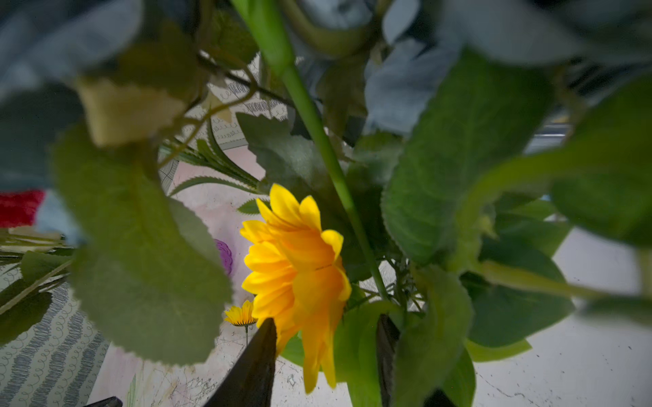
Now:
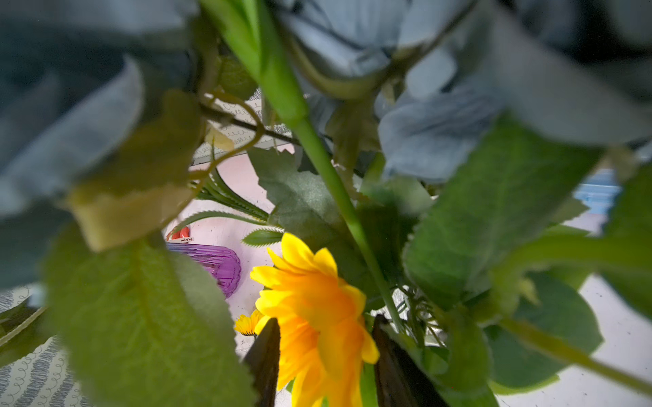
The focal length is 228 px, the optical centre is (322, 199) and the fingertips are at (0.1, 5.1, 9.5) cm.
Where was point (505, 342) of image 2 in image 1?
[482, 302]
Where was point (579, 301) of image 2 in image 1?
[551, 266]
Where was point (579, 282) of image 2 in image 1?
[553, 249]
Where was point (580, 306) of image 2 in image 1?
[552, 270]
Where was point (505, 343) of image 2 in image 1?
[482, 302]
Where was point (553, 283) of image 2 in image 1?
[528, 248]
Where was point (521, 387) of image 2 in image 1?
[496, 347]
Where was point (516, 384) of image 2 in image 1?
[492, 344]
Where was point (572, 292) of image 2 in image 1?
[545, 258]
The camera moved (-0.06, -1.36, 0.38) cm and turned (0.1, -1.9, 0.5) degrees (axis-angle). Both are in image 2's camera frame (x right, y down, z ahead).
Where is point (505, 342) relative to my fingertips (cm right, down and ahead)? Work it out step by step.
Same point in image 1: (482, 302)
Lens distortion: small
Corrected for the turn = (482, 302) rotated by (-0.1, 1.9, -0.5) degrees = (495, 304)
Parallax in y = 304 - 342 = -38 px
Pixels from centre = 304 - 199 = 105 px
Depth = (focal length * move down - pixels from centre * move ahead) / parallax = (228 * (-1.36) - 105 * 0.38) / (-38) = (-310.08 - 39.9) / (-38) = -349.98 / (-38) = 9.2 cm
Right of the camera ~ 7.4 cm
Down from the camera ~ 5.4 cm
From the fingertips = (right, down, depth) - fingertips = (7.4, 5.4, 9.2) - (0.1, 5.1, 9.5) = (7.3, 0.3, -0.3) cm
Would closing now pinch that exact spot? no
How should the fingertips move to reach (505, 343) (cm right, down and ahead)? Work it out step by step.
Same point in image 1: (482, 302)
Lens distortion: small
Corrected for the turn = (482, 302) rotated by (-0.1, 1.9, -0.5) degrees = (495, 304)
Parallax in y = 304 - 343 = -39 px
Pixels from centre = 304 - 199 = 105 px
Depth = (focal length * move down - pixels from centre * move ahead) / parallax = (228 * (-1.36) - 105 * 0.38) / (-39) = (-310.08 - 39.9) / (-39) = -349.98 / (-39) = 9.0 cm
Right of the camera ~ 7.2 cm
Down from the camera ~ 5.3 cm
From the fingertips = (right, down, depth) - fingertips = (7.2, 5.3, 9.0) - (0.1, 5.1, 9.5) = (7.1, 0.2, -0.5) cm
Would closing now pinch that exact spot? no
